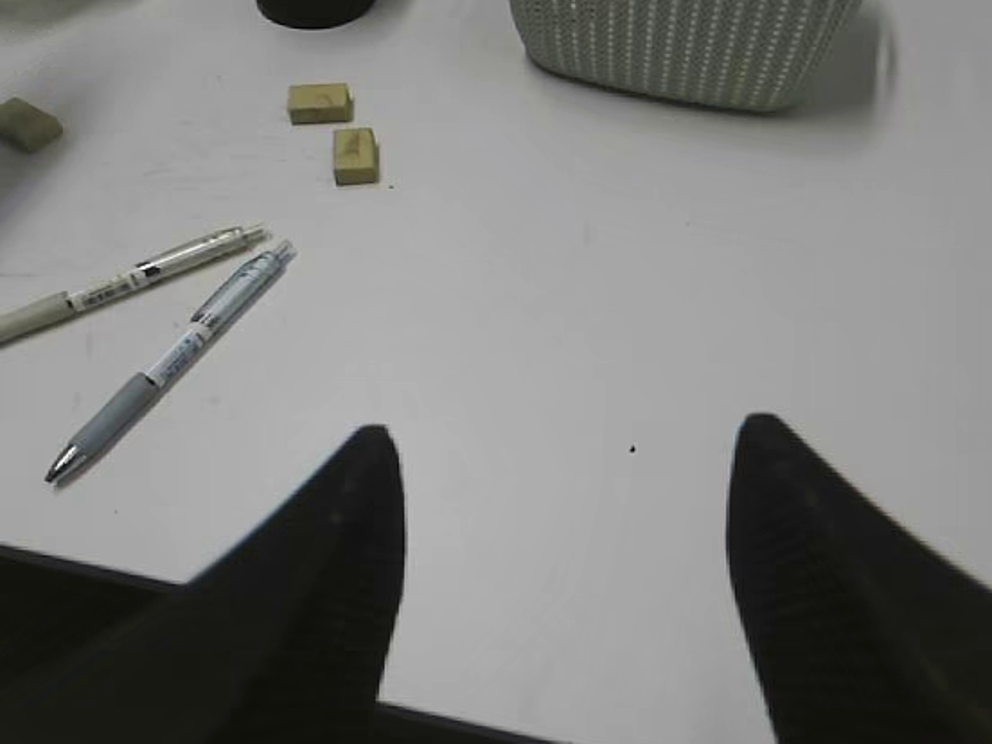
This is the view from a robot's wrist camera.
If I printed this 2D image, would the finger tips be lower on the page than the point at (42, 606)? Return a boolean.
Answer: False.
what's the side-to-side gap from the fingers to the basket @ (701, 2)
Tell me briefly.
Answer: Approximately 7 centimetres right.
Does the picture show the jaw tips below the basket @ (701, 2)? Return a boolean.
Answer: True.
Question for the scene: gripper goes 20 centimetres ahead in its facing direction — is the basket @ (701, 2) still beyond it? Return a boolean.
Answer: True
